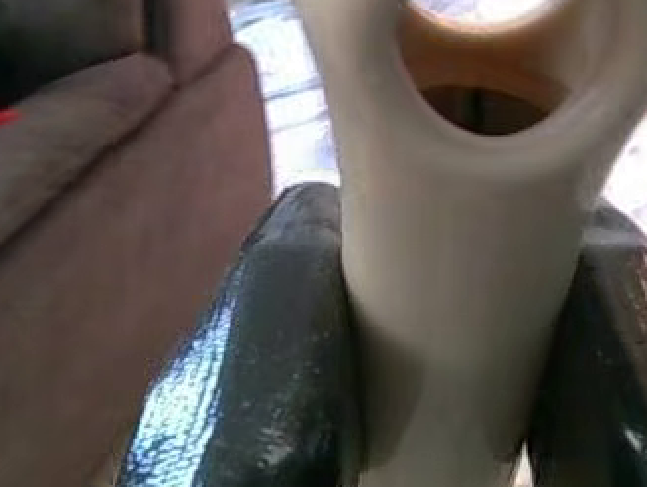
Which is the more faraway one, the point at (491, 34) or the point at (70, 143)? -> The point at (70, 143).
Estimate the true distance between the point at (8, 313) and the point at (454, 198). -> 885 millimeters.
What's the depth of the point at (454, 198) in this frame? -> 60 millimeters.
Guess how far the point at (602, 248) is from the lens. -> 75 millimeters.
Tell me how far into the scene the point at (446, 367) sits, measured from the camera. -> 72 millimeters.
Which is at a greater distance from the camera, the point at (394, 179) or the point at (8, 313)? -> The point at (8, 313).
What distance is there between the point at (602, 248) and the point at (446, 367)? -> 19 millimeters.
